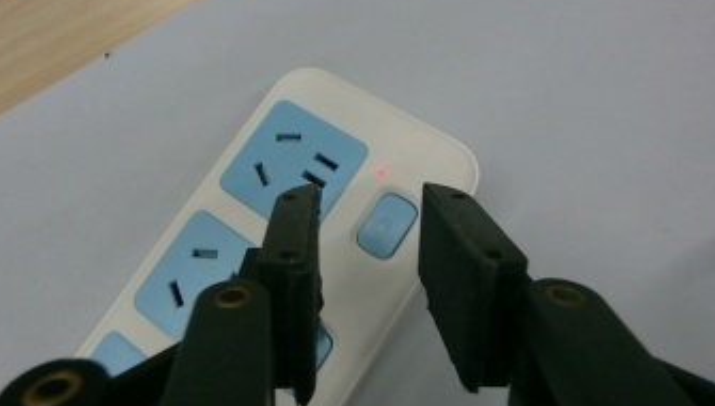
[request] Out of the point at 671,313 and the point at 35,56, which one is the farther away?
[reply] the point at 35,56
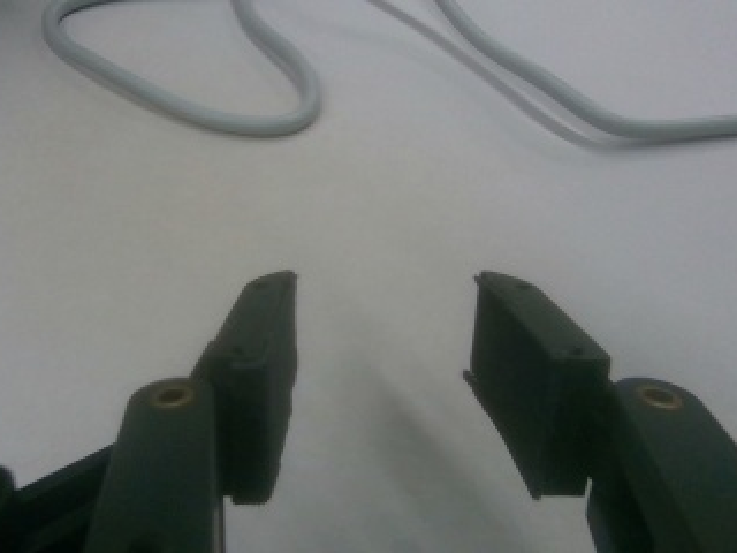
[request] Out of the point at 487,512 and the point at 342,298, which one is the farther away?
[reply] the point at 342,298
